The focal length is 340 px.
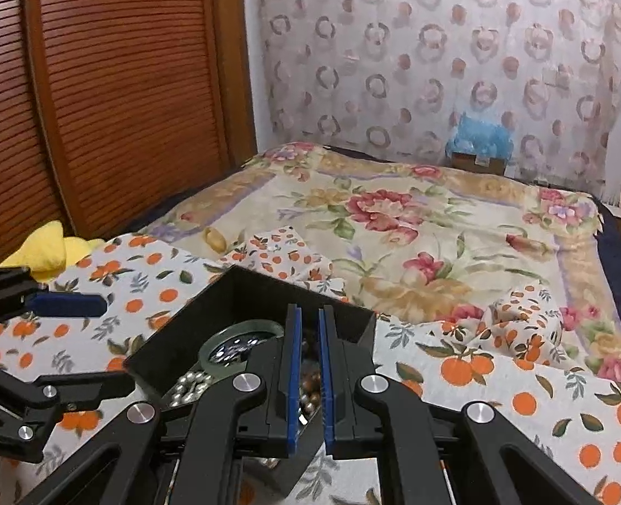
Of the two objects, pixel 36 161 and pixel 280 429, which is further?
pixel 36 161

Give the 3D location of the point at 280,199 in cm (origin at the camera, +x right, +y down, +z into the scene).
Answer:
(-9.9, -17.7, 112.4)

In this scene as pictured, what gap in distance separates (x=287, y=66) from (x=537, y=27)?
1.573 m

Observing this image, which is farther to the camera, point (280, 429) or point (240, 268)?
point (240, 268)

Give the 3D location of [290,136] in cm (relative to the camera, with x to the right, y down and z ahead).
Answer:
(-14.2, -80.3, 226.1)

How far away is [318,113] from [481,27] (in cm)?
117.3

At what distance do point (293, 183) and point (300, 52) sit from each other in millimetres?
1205

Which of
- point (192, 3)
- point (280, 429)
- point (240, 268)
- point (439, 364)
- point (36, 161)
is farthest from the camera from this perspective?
point (192, 3)

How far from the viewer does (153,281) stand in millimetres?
356

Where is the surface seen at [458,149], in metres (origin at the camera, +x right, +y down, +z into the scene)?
(0.825, -0.561, 1.698)

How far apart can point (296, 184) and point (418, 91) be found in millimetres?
1082

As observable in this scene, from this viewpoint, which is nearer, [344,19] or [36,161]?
[36,161]

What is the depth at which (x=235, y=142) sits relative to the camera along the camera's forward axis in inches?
56.97

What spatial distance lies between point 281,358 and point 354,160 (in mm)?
1347

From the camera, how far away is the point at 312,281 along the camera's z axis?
0.661m

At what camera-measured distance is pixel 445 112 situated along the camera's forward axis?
5.679 feet

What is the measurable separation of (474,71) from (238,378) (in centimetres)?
199.3

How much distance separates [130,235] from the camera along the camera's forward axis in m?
0.440

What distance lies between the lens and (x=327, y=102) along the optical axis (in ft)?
6.568

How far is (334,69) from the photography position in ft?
6.107

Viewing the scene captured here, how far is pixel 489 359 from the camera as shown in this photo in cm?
23.8

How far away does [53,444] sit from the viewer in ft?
0.605

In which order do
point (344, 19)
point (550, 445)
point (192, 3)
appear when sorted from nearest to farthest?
point (550, 445) < point (192, 3) < point (344, 19)
